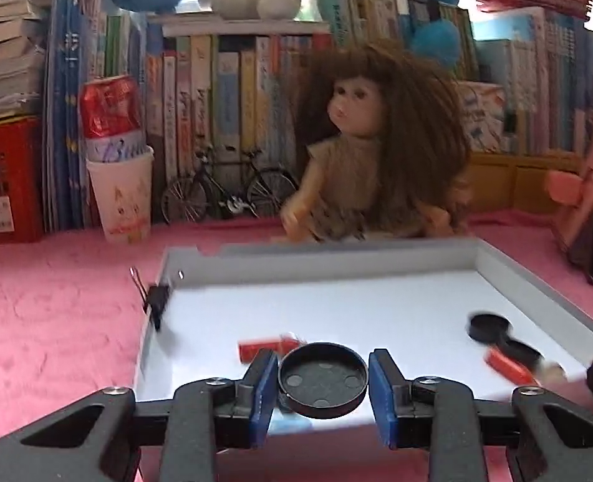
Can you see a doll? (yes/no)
yes

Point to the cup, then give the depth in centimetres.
(122, 199), 47 cm

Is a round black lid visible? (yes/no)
yes

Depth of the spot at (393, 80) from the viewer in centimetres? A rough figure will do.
44 cm

